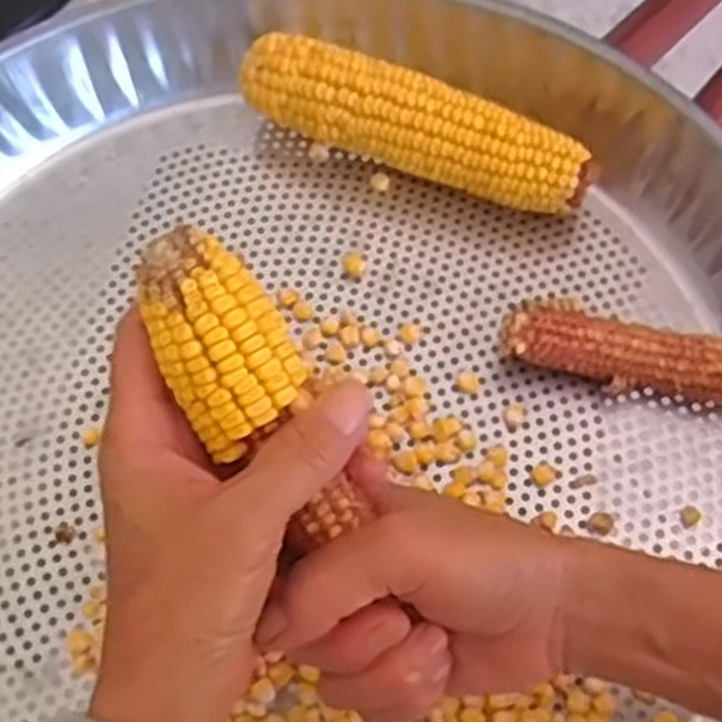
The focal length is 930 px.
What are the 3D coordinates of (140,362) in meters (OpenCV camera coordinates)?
(-0.072, 0.001, 0.306)

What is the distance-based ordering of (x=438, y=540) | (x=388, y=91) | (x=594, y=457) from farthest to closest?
(x=388, y=91)
(x=594, y=457)
(x=438, y=540)

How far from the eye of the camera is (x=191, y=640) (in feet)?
0.856

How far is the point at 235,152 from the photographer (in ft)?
1.769

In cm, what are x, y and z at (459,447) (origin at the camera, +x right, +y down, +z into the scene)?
(4.8, 4.3, 44.6)

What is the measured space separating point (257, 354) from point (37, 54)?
0.979 feet

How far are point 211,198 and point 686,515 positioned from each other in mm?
300

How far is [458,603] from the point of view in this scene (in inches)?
11.54

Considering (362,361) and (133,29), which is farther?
(133,29)

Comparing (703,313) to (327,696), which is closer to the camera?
(327,696)

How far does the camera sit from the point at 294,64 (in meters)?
0.501

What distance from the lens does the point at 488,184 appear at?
0.493 meters

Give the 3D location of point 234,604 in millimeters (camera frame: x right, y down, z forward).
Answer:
(-37, 72, 270)

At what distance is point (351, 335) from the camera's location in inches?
18.82

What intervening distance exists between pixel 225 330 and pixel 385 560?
0.284 feet

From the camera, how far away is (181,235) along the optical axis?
0.295 meters

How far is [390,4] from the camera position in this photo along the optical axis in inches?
20.35

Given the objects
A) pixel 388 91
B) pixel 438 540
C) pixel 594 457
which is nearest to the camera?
pixel 438 540

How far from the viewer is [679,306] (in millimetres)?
482

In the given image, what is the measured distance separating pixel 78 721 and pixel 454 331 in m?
0.278

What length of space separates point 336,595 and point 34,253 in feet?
1.011

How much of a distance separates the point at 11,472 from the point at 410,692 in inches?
9.47

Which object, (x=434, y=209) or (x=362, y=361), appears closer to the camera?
(x=362, y=361)
